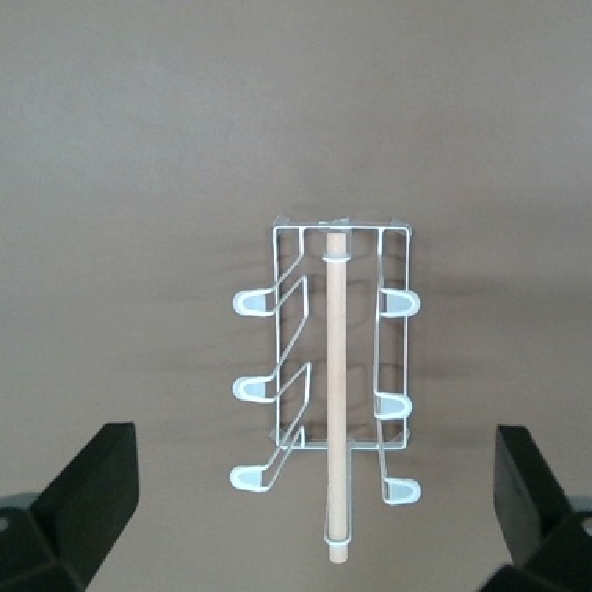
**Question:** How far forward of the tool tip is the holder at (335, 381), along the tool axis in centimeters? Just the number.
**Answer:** 26.7

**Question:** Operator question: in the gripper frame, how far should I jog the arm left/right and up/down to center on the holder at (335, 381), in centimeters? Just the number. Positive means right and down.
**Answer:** -0.3, 6.8

